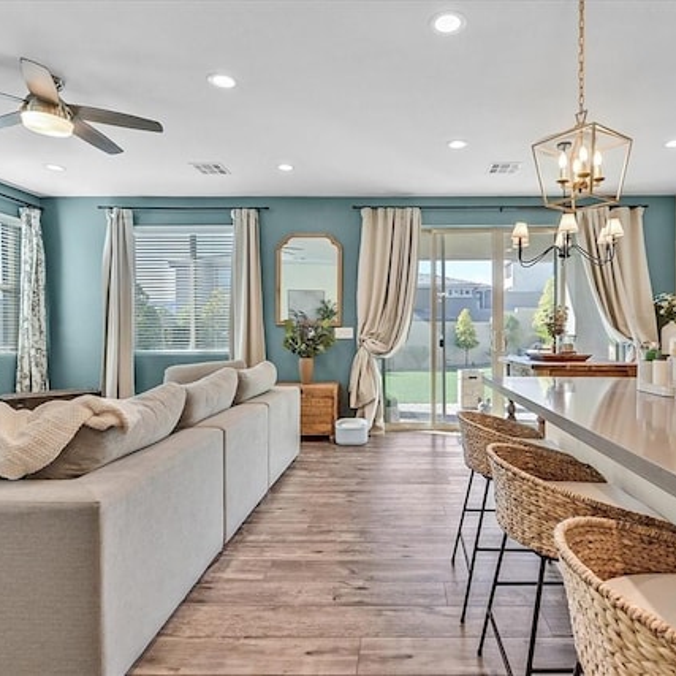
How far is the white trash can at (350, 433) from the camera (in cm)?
510.9
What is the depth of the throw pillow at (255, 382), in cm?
362.7
